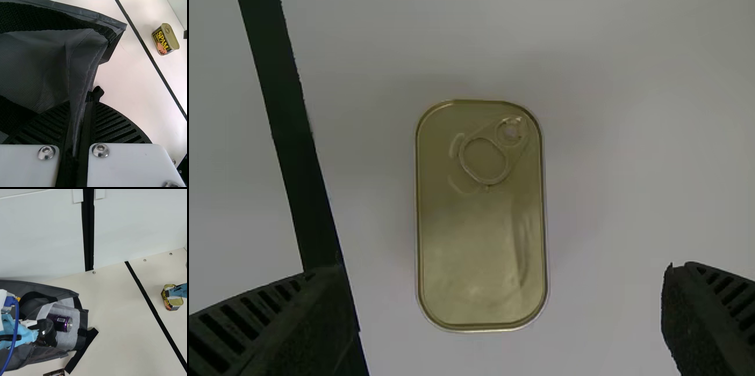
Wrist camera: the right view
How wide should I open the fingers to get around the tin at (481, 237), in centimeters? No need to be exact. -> I'd estimate 5 centimeters.
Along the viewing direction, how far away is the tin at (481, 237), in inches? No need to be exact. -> It's about 8 inches away.
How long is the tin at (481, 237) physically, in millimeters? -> It's about 100 millimeters long.
